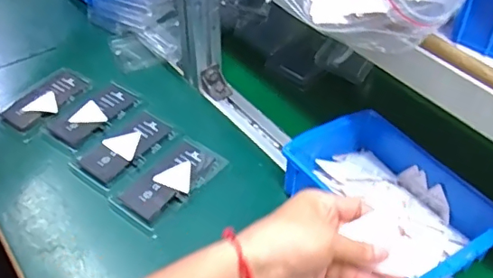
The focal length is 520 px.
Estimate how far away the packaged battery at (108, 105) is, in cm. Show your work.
Edge pixels: (58, 139), (123, 89)
Physical span ≈ 10.7 cm
Span in pixels = √((123 - 58)² + (139 - 89)²) = 82 px
Depth = focal length × physical span / span in pixels = 520 × 10.7 / 82 = 67.9 cm
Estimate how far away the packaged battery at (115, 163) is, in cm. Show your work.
Edge pixels: (89, 174), (158, 119)
Physical span ≈ 10.7 cm
Span in pixels = √((158 - 89)² + (174 - 119)²) = 88 px
Depth = focal length × physical span / span in pixels = 520 × 10.7 / 88 = 63.2 cm
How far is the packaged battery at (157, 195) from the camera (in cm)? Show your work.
Edge pixels: (133, 217), (211, 150)
Physical span ≈ 11.7 cm
Span in pixels = √((211 - 133)² + (217 - 150)²) = 103 px
Depth = focal length × physical span / span in pixels = 520 × 11.7 / 103 = 59.1 cm
